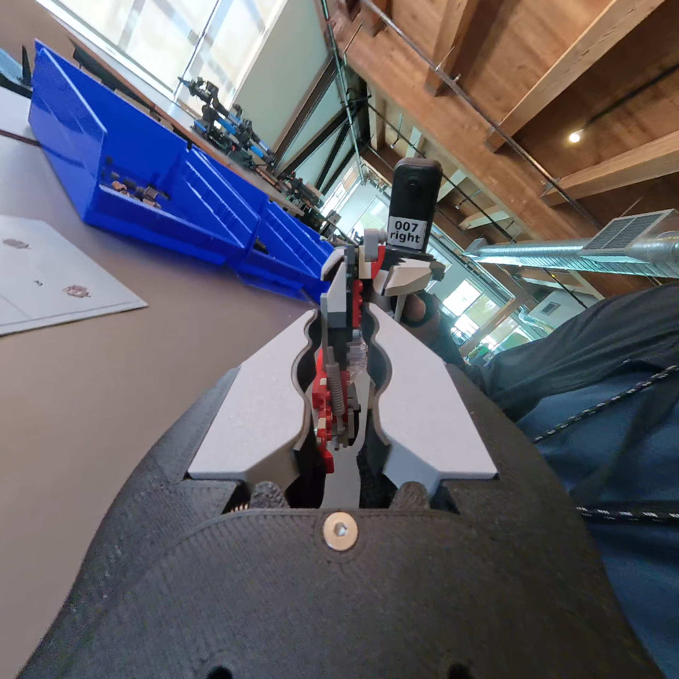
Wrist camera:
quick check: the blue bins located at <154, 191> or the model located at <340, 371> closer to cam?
The model
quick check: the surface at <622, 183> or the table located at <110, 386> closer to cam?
The table located at <110, 386>
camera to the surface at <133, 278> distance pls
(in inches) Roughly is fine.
~12 inches
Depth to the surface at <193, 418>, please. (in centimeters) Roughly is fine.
~8 centimeters
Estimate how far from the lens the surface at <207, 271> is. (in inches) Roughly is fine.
~17 inches
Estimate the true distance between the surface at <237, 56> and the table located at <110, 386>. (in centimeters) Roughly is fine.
~472 centimeters
